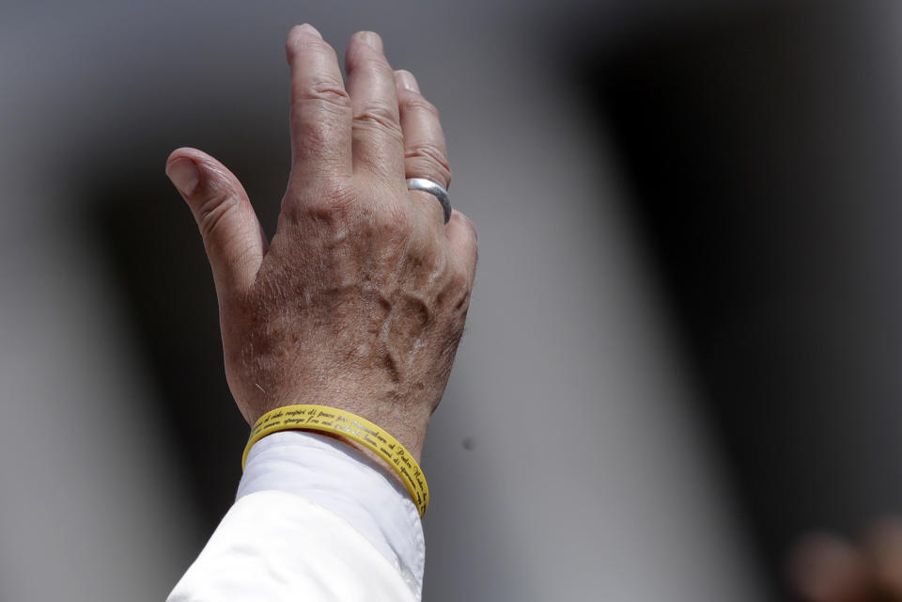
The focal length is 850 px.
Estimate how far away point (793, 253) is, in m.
0.518
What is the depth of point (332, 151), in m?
0.406
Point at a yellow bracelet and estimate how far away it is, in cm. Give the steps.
Location: (349, 432)
Endpoints: (266, 413), (422, 471)
Apparent size = sqrt((422 - 266)^2 + (471 - 413)^2) = 166 px
Actual size ≈ 7.0 cm
Distance from the camera = focal length * actual size / apparent size = 850 * 7.0 / 166 = 35.8 cm
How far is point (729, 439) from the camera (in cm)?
52.1
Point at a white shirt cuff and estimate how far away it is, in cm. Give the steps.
Location: (342, 493)
Endpoints: (259, 440), (425, 546)
Apparent size = sqrt((425 - 259)^2 + (546 - 440)^2) = 197 px
Actual size ≈ 8.0 cm
Distance from the camera = focal length * actual size / apparent size = 850 * 8.0 / 197 = 34.5 cm
